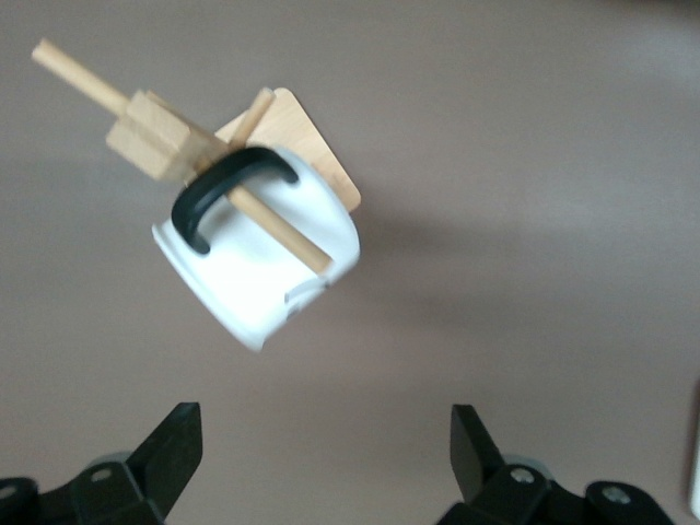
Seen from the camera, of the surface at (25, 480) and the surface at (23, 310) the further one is the surface at (23, 310).
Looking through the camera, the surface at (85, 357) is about 51.3 centimetres away.
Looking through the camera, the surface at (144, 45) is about 47.0 centimetres away.
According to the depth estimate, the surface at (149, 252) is 50.1 centimetres from the camera.
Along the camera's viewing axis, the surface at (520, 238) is 52.2 centimetres out.
